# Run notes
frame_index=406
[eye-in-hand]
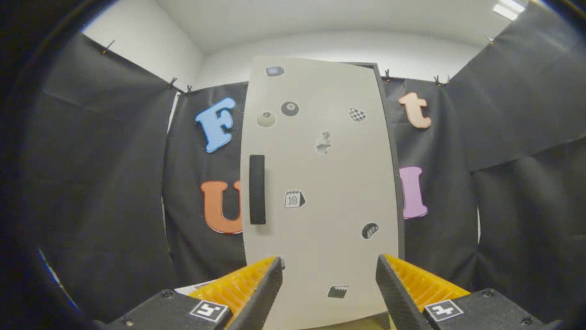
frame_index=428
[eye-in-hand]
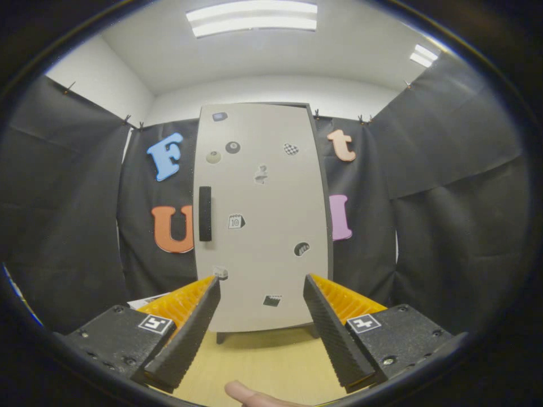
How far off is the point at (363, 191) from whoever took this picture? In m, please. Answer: 1.084
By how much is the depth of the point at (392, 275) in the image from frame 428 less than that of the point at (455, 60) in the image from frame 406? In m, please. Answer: 0.395
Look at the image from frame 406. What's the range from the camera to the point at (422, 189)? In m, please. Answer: 0.917
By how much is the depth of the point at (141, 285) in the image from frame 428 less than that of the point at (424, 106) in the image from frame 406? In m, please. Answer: 0.208
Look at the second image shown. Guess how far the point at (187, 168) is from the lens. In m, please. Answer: 0.974
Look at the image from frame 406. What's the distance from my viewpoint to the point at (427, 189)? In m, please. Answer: 0.913
